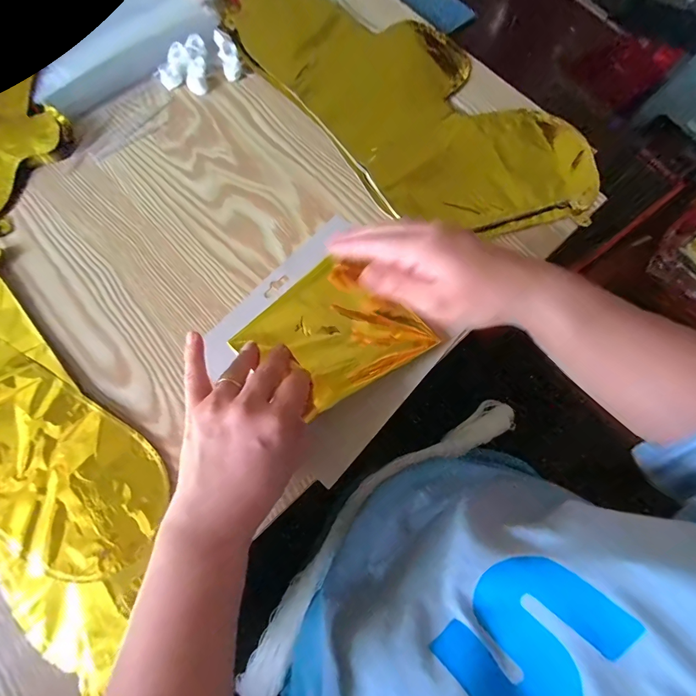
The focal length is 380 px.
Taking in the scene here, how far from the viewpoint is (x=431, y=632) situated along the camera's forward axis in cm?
20.1

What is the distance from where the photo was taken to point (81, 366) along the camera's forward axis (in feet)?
1.040

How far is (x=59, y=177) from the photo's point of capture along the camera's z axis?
0.370 metres

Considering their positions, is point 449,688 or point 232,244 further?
point 232,244

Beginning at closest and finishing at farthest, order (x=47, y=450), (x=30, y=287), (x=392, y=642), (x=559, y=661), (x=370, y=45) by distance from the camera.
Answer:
(x=559, y=661) → (x=392, y=642) → (x=47, y=450) → (x=30, y=287) → (x=370, y=45)

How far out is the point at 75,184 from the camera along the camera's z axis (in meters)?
0.369

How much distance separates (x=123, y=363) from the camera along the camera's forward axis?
0.321 metres

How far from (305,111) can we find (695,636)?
48.0cm

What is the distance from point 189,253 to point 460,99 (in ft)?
1.117

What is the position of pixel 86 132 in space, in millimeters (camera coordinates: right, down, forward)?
(-263, -216, 382)

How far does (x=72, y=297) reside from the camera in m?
0.336

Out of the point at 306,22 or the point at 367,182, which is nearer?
the point at 367,182

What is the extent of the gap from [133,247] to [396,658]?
1.221 feet

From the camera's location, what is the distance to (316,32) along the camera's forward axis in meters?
0.453

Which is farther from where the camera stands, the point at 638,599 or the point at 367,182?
the point at 367,182

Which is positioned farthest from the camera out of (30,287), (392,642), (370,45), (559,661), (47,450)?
(370,45)

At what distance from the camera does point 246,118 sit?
399mm

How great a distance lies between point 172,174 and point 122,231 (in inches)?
3.00

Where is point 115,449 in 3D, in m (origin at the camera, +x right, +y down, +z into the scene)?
(-0.181, 0.079, 0.296)

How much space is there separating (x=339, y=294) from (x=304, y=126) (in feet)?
0.669

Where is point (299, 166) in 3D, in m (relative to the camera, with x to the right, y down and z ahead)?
(-0.049, -0.184, 0.386)

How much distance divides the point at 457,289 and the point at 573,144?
11.16 inches

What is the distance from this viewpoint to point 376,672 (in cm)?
20.0
